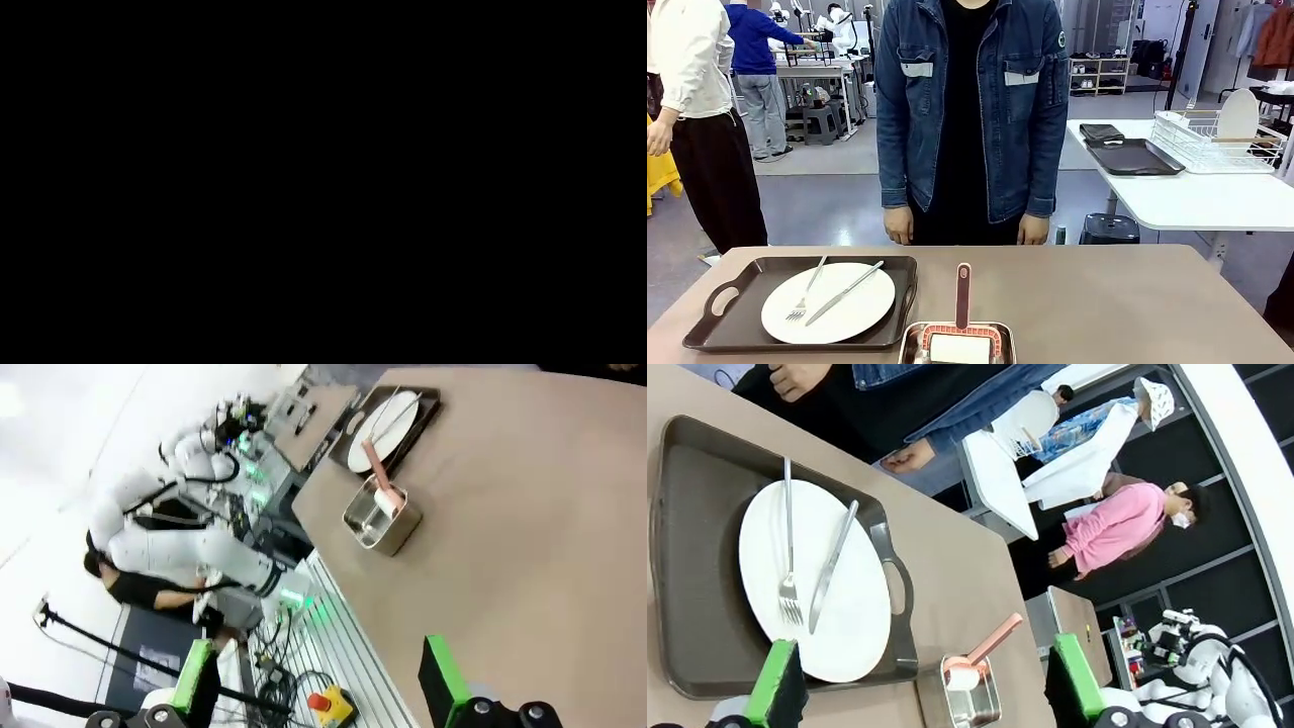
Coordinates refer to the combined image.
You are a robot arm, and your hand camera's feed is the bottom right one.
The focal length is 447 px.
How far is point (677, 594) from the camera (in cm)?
36.6
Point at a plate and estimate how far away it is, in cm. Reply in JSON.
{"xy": [859, 627], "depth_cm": 55.8}
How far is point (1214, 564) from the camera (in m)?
3.54
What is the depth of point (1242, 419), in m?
3.32
